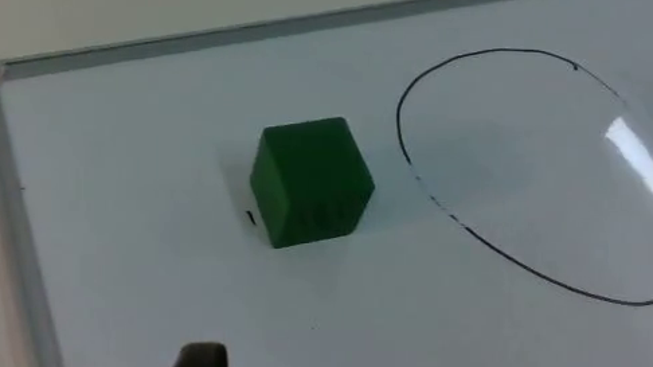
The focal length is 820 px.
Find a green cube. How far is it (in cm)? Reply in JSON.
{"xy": [312, 180], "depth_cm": 42.4}
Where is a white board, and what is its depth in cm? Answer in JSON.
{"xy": [398, 352], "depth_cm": 43.3}
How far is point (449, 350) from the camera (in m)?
0.439
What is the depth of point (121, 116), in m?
0.503
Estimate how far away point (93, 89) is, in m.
0.513
